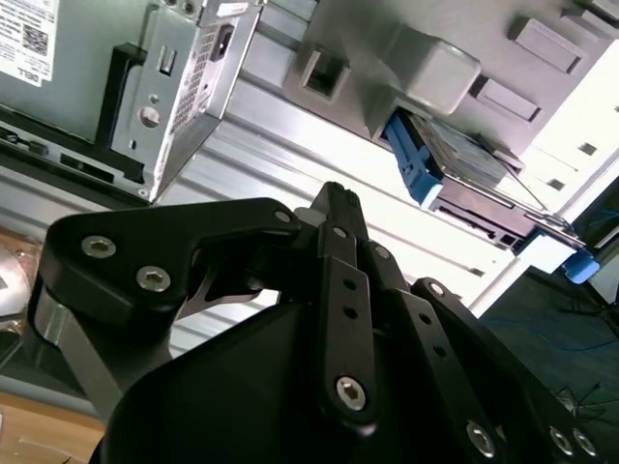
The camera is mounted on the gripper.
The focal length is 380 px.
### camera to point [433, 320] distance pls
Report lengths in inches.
3.8 in

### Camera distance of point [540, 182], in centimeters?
36.3 cm

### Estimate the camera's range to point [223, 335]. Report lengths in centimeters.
7.4 cm

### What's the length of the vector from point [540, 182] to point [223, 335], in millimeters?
380 mm

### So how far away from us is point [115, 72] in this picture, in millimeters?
163 mm

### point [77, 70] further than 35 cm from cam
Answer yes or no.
No

